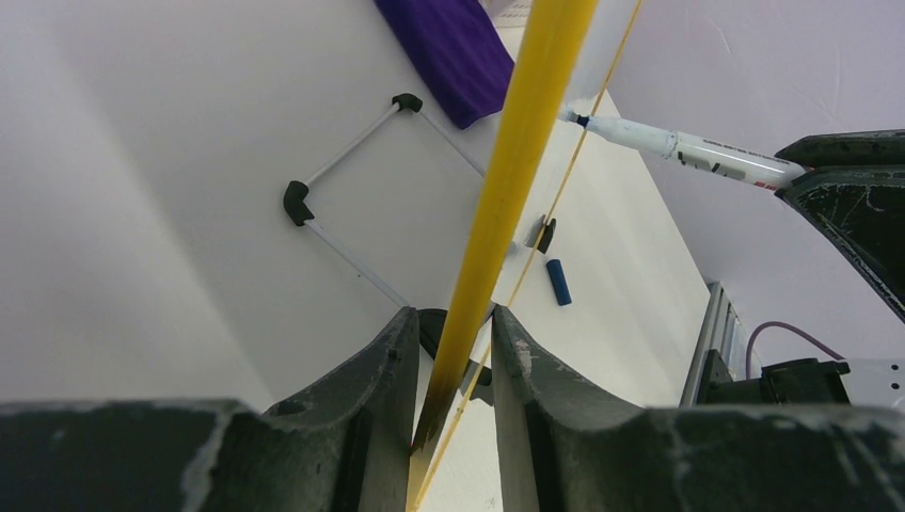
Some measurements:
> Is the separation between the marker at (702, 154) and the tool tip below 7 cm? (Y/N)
N
